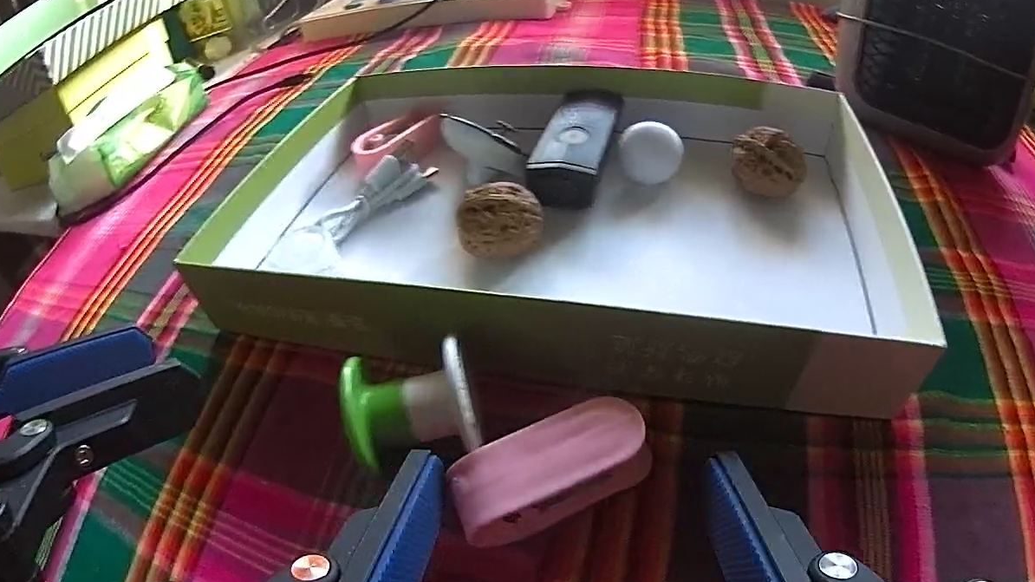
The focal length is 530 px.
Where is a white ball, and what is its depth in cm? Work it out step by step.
Pixel: (651, 151)
Edge pixels: (616, 153), (683, 153)
Apparent span = 683 - 616 = 67 px
Actual span: about 2.6 cm
Distance = focal length * actual span / apparent span = 530 * 2.6 / 67 = 20.6 cm
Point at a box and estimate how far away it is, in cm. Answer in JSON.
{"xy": [746, 375], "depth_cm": 13.1}
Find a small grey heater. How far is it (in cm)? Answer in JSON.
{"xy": [950, 32], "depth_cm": 18.0}
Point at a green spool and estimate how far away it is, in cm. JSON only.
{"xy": [378, 409], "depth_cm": 12.3}
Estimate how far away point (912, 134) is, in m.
0.229
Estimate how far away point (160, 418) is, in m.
0.099
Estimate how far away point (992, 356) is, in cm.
14.7
